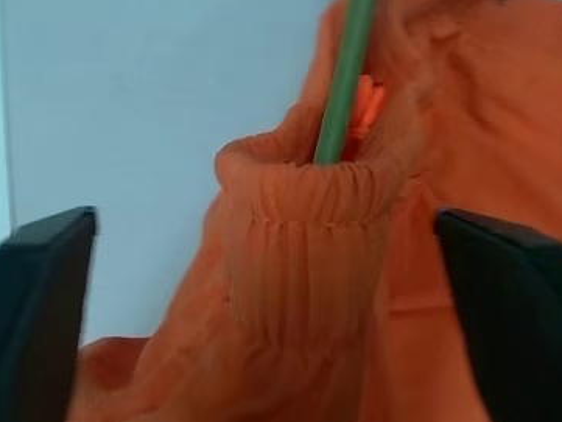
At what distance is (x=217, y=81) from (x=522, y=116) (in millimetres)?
140

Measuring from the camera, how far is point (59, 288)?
78 mm

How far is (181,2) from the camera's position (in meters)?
0.33

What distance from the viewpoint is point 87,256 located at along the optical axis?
9.6cm

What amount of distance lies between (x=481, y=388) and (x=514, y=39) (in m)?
0.18

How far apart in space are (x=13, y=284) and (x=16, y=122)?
11.61 inches

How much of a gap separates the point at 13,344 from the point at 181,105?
9.91 inches

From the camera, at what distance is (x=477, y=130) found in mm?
235

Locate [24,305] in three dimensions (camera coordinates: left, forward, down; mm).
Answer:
(30, 69, 11)

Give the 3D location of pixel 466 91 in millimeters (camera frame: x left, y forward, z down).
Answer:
(-69, 239, -45)

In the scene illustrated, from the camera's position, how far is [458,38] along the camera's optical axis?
0.787ft

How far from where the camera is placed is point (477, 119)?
23.8 cm

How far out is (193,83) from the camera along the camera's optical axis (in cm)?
30.8

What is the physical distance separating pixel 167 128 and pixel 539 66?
0.542ft

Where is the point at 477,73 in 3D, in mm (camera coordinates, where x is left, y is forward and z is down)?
(-73, 240, -52)

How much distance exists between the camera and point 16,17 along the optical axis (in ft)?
1.19

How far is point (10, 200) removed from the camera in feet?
1.04
